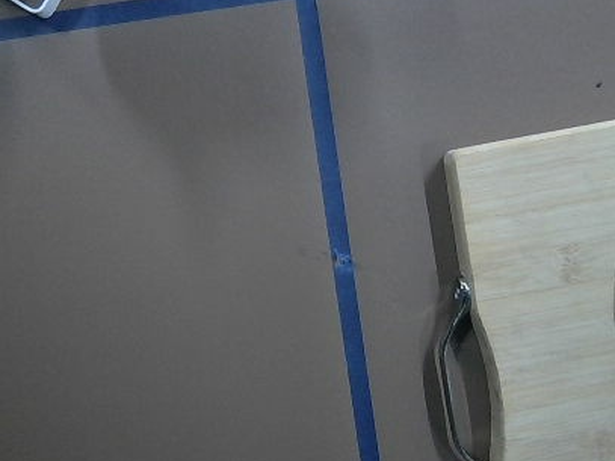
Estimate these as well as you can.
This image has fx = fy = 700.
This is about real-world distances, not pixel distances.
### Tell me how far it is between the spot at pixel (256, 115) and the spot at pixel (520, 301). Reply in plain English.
It's about 6.2 inches.

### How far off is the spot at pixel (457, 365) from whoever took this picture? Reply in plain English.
14.1 inches, roughly.

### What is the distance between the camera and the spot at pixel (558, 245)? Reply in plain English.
Depth: 13.5 inches.

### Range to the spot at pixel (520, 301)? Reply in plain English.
Depth: 13.5 inches.

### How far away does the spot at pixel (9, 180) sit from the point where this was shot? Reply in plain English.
13.1 inches.

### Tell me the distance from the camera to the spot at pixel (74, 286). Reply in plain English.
I'd estimate 13.4 inches.

